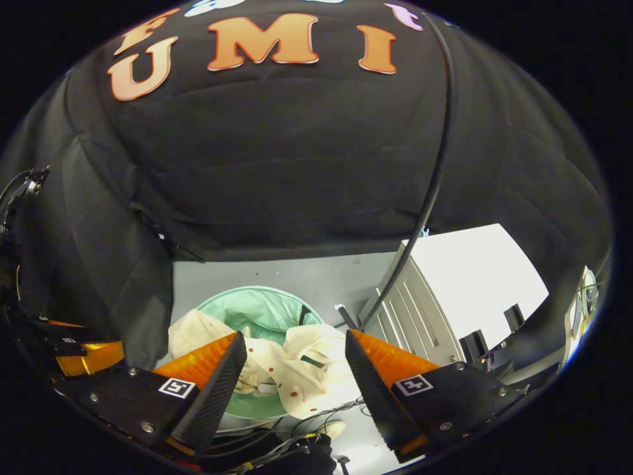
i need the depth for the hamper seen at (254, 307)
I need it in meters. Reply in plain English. The hamper seen at (254, 307) sits 0.604 m from the camera.
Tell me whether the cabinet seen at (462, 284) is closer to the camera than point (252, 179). Yes.
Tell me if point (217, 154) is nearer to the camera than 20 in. No.
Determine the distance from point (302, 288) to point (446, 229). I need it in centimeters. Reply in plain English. A straight line from point (302, 288) to point (446, 229) would be 102.2 cm long.
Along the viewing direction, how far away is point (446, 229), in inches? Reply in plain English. The depth of point (446, 229) is 48.2 in.
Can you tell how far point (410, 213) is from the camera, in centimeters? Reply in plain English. Relative to the camera, point (410, 213) sits at a depth of 109.8 cm.
